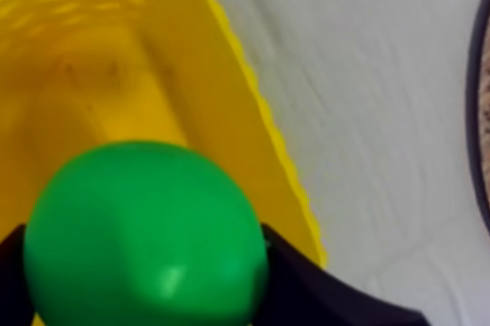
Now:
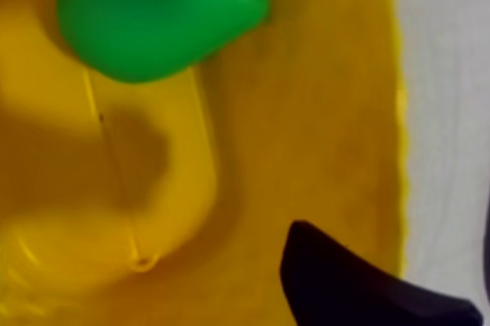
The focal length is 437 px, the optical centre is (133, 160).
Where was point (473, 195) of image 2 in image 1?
[445, 166]
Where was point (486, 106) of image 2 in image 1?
[433, 88]
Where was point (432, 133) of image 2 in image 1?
[384, 125]
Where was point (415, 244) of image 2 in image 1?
[399, 220]
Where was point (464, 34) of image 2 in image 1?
[393, 35]
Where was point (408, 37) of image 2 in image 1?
[339, 55]
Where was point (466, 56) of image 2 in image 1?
[400, 53]
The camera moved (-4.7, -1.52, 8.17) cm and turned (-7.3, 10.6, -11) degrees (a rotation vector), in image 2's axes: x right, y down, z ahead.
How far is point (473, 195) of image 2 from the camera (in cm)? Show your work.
Same point in image 1: (445, 166)
Lens distortion: too large to triangulate
Depth ≈ 22.7 cm
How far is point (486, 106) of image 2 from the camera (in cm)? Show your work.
Same point in image 1: (433, 88)
Lens distortion: too large to triangulate
Depth ≈ 20.8 cm
